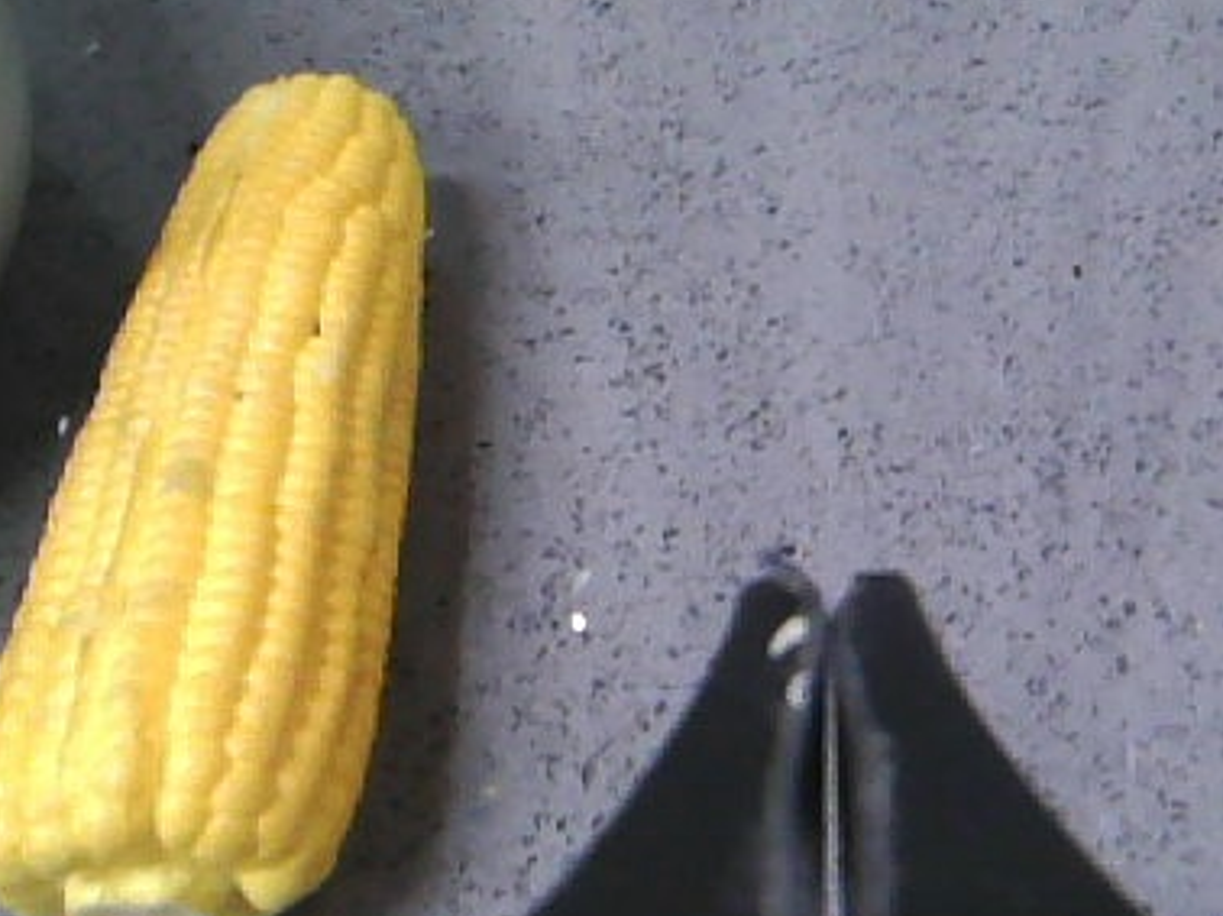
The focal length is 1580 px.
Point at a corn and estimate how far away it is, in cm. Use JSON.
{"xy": [182, 703], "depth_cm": 20.5}
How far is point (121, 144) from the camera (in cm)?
34.9
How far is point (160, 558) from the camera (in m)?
0.217
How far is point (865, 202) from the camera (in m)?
0.331
